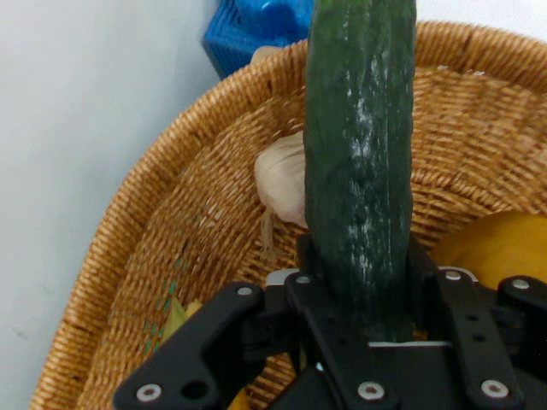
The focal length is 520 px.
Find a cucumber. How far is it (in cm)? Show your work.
Location: (360, 70)
Edges: (306, 168), (410, 170)
Apparent size = √((410 - 306)² + (170 - 168)²) = 104 px
Physical size ≈ 3.3 cm
Distance from the camera = focal length · physical size / apparent size = 520 · 3.3 / 104 = 16.5 cm
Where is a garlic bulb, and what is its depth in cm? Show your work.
Location: (279, 164)
Edges: (279, 139), (281, 218)
Apparent size = √((281 - 279)² + (218 - 139)²) = 79 px
Physical size ≈ 4.0 cm
Distance from the camera = focal length · physical size / apparent size = 520 · 4.0 / 79 = 26.3 cm
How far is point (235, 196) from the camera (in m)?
0.273
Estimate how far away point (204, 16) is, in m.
0.466
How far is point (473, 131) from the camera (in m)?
0.260
